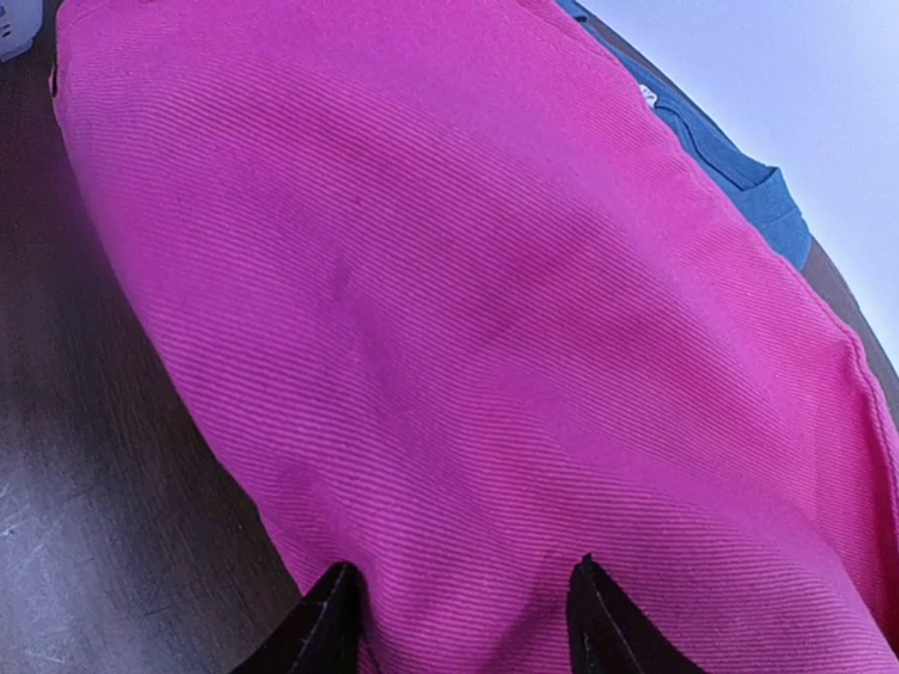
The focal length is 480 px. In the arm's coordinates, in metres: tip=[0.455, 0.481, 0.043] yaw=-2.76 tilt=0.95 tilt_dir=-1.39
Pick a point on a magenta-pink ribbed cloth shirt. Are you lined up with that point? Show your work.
Magenta-pink ribbed cloth shirt: at (485, 344)
Going straight down, the gripper lands at: (464, 589)
Offset right in the image ≈ 0.003 m
Offset up in the image ≈ 0.054 m
Image right, in the arm's axes = (cos(yaw), sin(yaw)) = (cos(-2.76), sin(-2.76)) = (-0.928, -0.372)
Image up, in the arm's axes = (-sin(yaw), cos(yaw)) = (0.372, -0.928)
Move = offset right × image right + offset up × image up = 0.003 × (-0.928, -0.372) + 0.054 × (0.372, -0.928) = (0.017, -0.051) m
New position = tip + move = (0.455, 0.481) + (0.017, -0.051) = (0.472, 0.430) m
Distance to move = √(0.017² + (-0.051)²) = 0.054 m
Lined up (within 0.02 m)? 0.054 ≥ 0.02, so no
